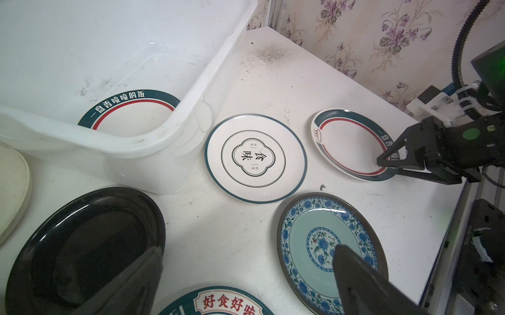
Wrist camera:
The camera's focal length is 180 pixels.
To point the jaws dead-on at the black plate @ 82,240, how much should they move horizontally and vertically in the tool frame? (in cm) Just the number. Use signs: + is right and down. (-20.3, 9.8)
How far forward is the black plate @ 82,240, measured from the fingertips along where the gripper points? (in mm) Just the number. 92
